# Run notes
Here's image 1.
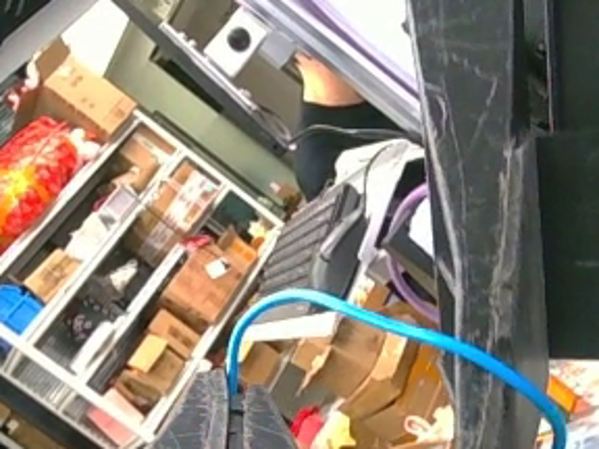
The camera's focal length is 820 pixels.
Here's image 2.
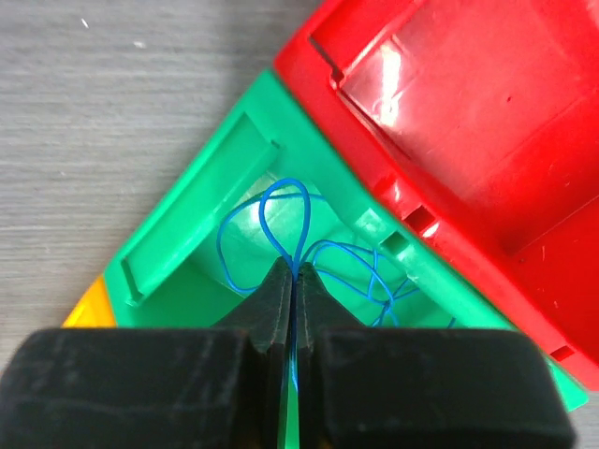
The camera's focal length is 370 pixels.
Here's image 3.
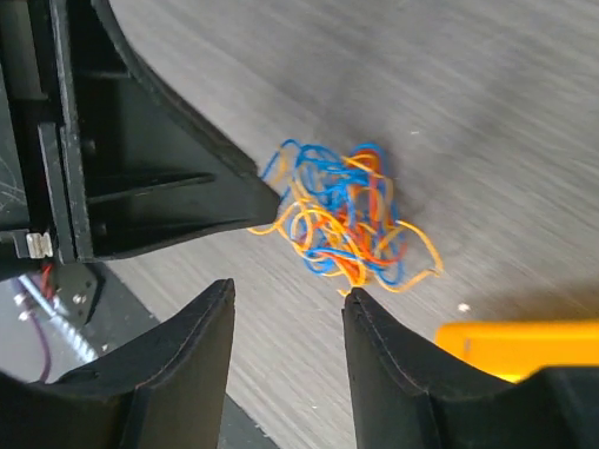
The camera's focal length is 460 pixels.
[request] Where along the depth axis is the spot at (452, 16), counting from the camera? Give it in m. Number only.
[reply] 0.2
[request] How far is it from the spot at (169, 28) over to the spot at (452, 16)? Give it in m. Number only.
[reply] 0.2
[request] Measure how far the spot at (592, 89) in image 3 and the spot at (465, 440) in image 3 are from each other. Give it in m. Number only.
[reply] 0.2
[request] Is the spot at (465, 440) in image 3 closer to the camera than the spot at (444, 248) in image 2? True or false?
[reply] true
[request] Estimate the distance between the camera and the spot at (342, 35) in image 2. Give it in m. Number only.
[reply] 0.1
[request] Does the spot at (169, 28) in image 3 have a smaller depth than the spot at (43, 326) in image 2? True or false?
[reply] false
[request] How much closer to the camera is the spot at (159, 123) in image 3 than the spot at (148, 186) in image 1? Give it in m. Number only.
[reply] 4.1
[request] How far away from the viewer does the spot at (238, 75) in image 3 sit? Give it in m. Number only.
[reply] 0.3
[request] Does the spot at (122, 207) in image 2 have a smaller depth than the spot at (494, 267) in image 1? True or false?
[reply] false
